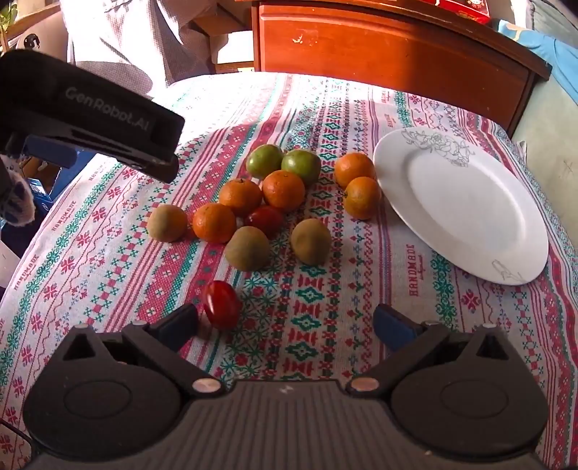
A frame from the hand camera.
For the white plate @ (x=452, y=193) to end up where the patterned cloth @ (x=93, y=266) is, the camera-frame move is 31.0 centimeters left, 6.6 centimeters down and 4.6 centimeters back.
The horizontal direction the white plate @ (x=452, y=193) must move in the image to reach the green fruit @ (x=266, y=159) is left.
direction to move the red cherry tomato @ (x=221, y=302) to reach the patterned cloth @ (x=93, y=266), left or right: left
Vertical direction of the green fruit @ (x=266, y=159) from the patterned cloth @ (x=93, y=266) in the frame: up
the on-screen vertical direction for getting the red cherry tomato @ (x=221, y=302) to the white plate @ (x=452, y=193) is up
